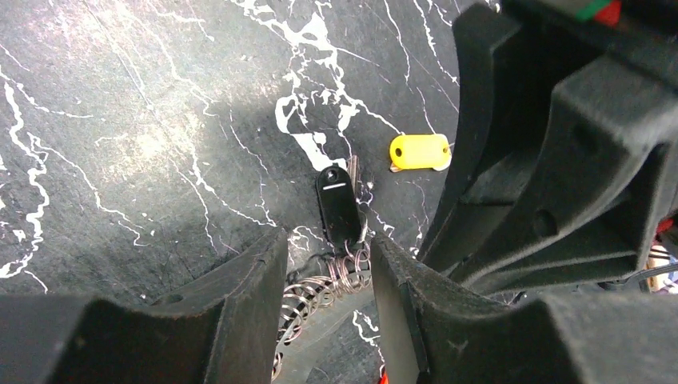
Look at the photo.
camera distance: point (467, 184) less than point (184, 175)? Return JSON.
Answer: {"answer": true}
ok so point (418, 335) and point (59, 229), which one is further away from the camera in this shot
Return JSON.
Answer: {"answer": "point (59, 229)"}
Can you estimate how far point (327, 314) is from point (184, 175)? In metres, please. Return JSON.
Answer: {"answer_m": 0.110}
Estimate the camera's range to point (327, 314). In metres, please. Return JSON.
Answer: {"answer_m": 0.200}
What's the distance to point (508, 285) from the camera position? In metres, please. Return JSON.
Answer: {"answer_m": 0.147}
